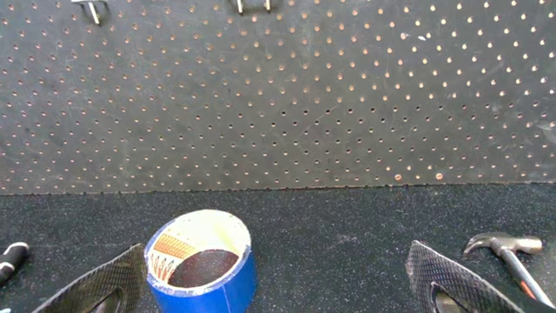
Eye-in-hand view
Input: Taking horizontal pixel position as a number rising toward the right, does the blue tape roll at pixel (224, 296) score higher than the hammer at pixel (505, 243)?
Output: no
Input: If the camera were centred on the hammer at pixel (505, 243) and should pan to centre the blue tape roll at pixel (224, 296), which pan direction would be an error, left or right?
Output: right
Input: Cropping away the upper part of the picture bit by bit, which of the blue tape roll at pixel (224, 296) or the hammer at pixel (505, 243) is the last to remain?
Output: the blue tape roll
